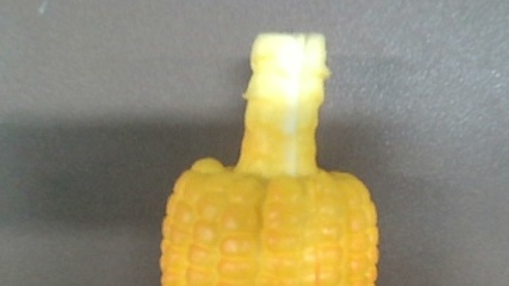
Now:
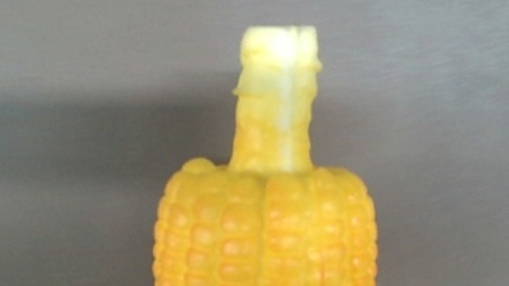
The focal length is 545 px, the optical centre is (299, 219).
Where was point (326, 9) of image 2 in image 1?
out of view
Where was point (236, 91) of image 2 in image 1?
moved
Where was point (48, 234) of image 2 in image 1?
out of view
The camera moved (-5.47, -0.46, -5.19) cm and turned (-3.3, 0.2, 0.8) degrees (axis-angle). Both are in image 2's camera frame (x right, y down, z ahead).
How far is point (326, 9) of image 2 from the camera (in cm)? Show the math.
Same point in image 1: out of view, so can't triangulate
Depth ≈ 18.5 cm
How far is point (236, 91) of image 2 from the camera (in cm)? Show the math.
Same point in image 1: it moved, so can't triangulate
Depth ≈ 11.6 cm
